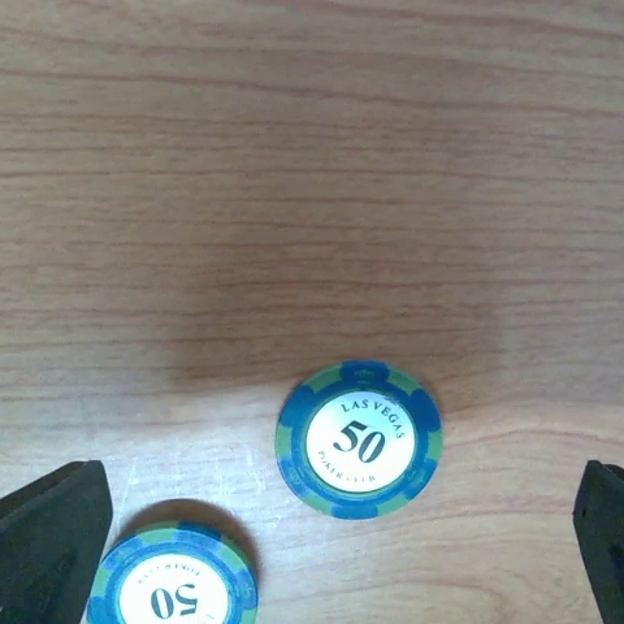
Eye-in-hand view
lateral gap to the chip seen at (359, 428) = Right: 0.4 cm
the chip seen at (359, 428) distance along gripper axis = 2.5 cm
